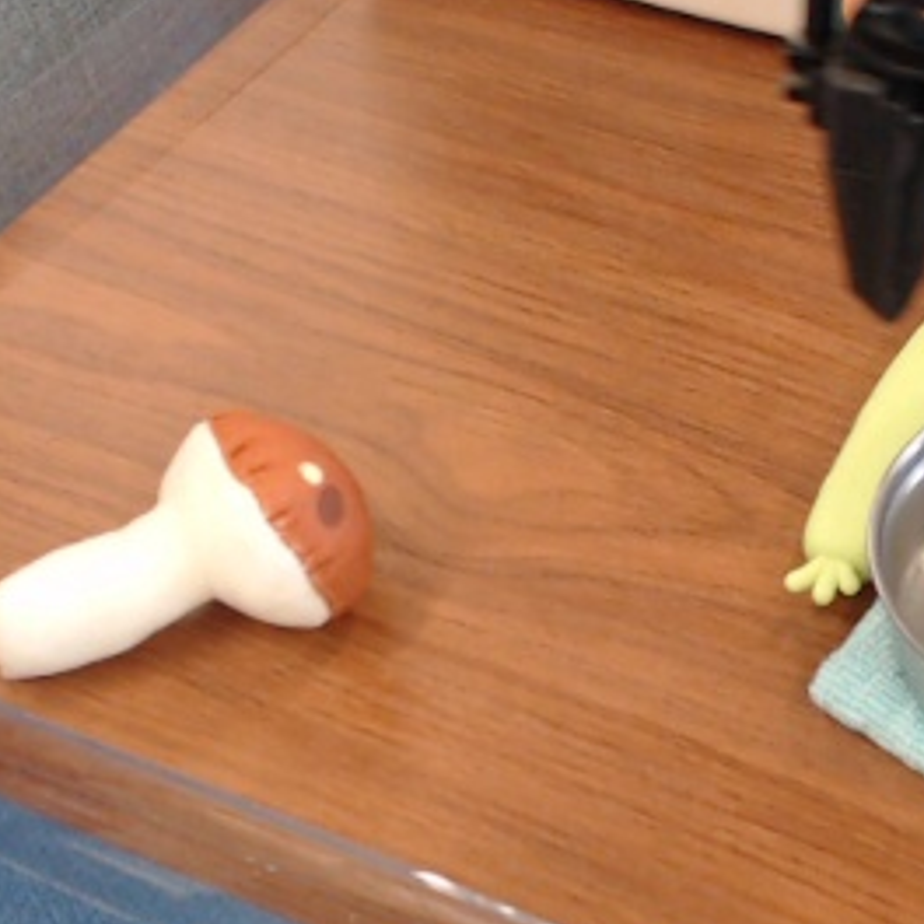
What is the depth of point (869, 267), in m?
0.377
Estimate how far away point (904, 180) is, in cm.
36.3
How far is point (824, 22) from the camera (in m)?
0.359
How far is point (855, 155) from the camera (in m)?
0.360
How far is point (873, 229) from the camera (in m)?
0.370
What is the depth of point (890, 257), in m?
0.374
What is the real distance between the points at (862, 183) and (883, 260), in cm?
1.7
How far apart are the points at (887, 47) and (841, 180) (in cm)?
2.4
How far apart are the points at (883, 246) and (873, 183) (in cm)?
1.4
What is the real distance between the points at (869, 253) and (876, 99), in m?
0.032
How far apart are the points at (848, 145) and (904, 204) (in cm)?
1.6
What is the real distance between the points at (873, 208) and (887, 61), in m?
0.027
